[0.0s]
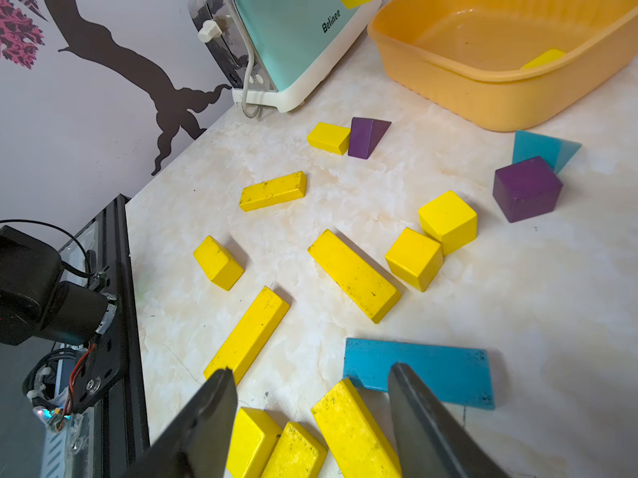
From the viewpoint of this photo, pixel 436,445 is 65 mm away.
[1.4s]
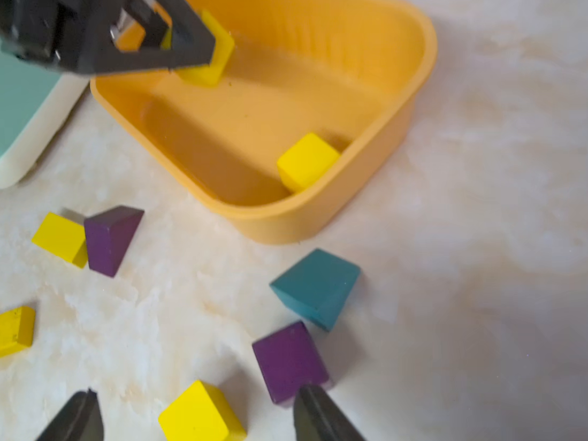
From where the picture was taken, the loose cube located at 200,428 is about 180 mm away.
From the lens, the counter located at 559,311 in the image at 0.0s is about 175 mm away.
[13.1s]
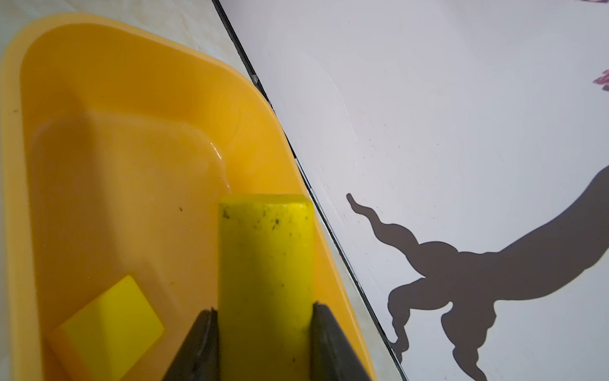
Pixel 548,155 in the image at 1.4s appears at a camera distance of 250 mm.
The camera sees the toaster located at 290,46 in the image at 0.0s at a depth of 371 mm.
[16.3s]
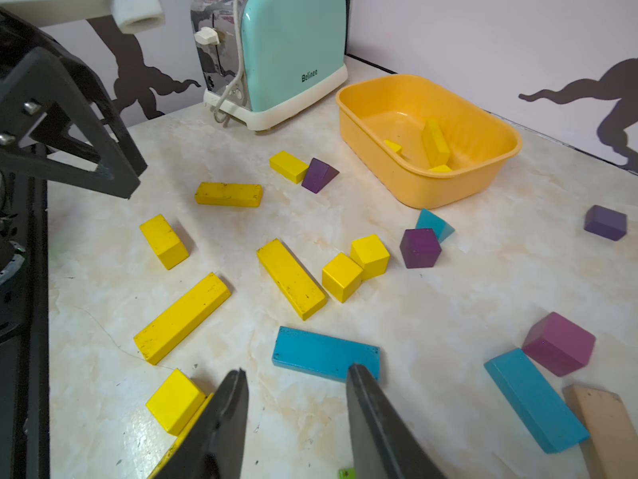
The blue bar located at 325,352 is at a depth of 237 mm.
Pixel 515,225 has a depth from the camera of 346 mm.
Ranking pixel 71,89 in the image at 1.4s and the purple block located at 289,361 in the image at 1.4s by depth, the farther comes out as pixel 71,89 in the image at 1.4s.
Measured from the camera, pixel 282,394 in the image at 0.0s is 221 mm away.
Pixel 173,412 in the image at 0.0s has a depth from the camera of 254 mm.
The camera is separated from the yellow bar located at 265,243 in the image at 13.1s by 87 mm.
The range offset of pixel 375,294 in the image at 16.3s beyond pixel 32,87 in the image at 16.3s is 165 mm.
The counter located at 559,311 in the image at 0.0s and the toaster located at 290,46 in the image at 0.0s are 405 mm apart.
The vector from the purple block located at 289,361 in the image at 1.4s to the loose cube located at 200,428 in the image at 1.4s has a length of 55 mm.
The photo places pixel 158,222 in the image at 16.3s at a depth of 307 mm.
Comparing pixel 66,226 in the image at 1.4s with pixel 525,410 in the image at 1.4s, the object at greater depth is pixel 66,226 in the image at 1.4s.
